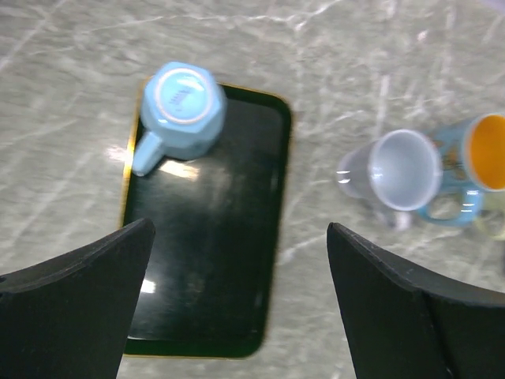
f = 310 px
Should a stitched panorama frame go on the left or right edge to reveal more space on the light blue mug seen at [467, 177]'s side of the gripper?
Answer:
right
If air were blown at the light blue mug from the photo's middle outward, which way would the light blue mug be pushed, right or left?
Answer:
right
